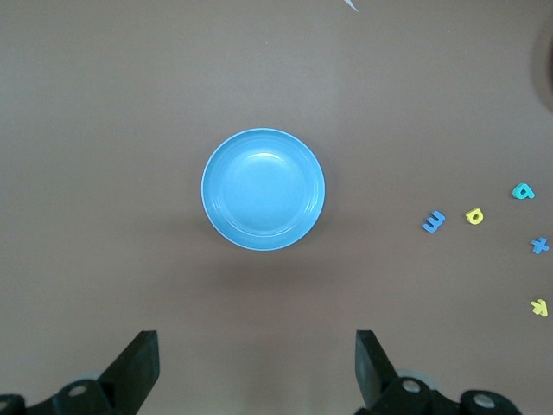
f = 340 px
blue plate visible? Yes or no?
Yes

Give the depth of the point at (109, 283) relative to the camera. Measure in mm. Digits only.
585

